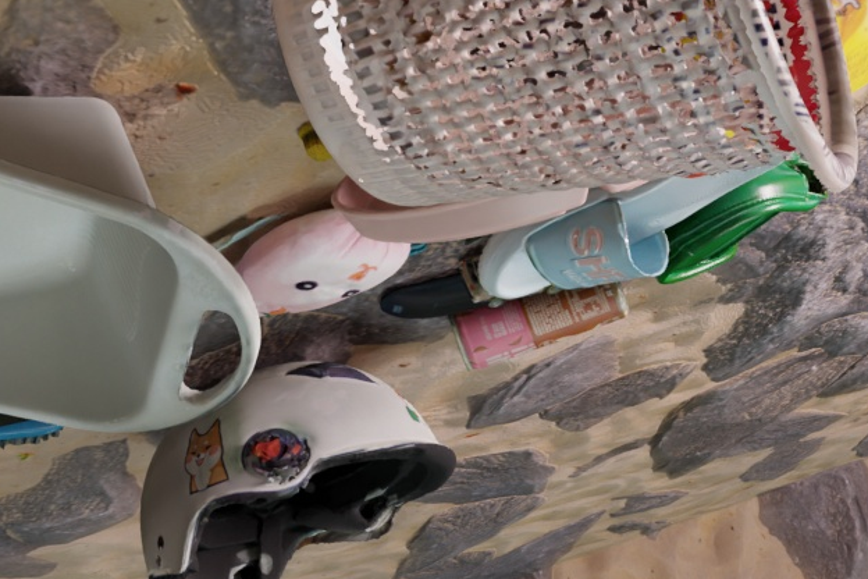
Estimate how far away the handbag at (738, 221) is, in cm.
100.1
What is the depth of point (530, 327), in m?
1.069
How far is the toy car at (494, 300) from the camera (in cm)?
101.7
